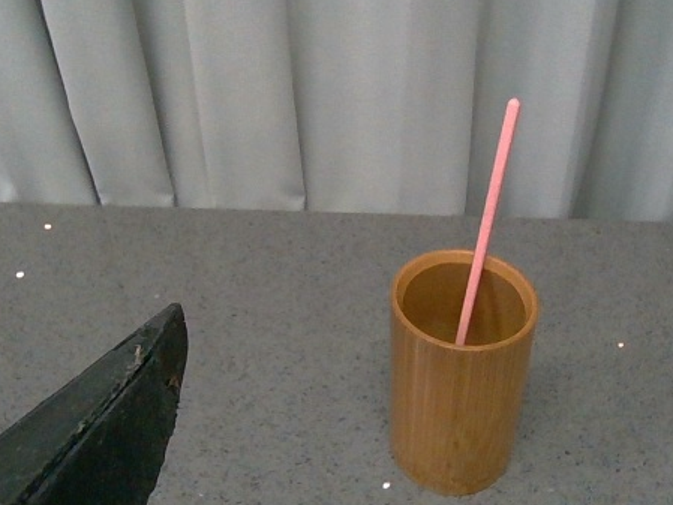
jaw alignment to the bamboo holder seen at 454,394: Right: 4 centimetres, down: 19 centimetres
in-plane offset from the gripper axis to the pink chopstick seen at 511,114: Right: 7 centimetres, down: 7 centimetres
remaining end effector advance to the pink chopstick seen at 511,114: 25 centimetres
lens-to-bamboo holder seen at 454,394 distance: 32 centimetres
